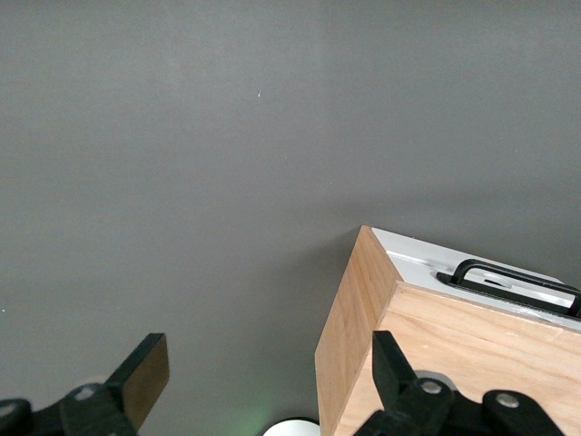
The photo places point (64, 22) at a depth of 48.1 cm.
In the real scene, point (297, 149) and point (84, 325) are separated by 48.8 cm, point to point.
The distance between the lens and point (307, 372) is 64.7 cm.
